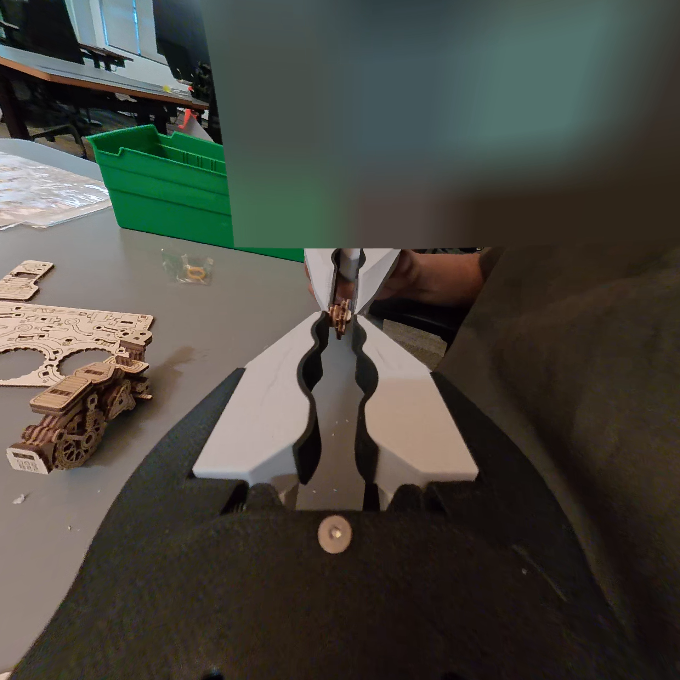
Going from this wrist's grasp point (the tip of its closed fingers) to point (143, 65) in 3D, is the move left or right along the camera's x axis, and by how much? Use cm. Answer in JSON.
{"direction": "left", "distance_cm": 327.5}

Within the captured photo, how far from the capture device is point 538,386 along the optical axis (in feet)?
0.626

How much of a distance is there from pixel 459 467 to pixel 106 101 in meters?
2.818

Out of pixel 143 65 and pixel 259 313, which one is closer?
pixel 259 313

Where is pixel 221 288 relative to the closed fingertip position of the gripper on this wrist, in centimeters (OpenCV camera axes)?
(-14.3, -4.8, 19.4)

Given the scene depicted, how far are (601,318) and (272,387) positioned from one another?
0.189 metres

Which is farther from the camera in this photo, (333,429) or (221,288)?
(221,288)

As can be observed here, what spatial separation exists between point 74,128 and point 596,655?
405.2 centimetres

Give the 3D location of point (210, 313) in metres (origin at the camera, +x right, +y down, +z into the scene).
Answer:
(-0.138, -0.029, 0.306)

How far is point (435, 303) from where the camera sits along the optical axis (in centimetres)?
37.8

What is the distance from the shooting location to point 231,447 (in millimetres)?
69

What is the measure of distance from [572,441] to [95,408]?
0.274 m

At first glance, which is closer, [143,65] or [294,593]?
[294,593]

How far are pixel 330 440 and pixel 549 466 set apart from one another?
0.474ft

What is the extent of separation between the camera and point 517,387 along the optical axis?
0.689ft

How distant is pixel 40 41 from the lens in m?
2.252

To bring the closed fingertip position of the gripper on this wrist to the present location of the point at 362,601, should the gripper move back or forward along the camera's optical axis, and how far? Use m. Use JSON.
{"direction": "back", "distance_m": 0.110}

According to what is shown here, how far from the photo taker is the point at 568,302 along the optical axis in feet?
0.635

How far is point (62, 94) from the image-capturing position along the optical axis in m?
1.643

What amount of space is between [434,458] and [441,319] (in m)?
0.337

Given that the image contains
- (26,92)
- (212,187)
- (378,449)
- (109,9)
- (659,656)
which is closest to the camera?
(378,449)

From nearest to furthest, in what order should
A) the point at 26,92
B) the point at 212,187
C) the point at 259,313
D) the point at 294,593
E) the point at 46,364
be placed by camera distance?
the point at 294,593
the point at 46,364
the point at 259,313
the point at 212,187
the point at 26,92

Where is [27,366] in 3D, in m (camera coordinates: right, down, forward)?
(-0.224, 0.019, 0.205)

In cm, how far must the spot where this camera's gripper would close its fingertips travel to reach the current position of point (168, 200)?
35.8

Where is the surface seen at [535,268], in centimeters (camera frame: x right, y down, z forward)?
(16.3, -6.0, 23.7)

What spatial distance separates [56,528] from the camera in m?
0.144

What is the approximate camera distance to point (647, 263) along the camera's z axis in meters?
0.155
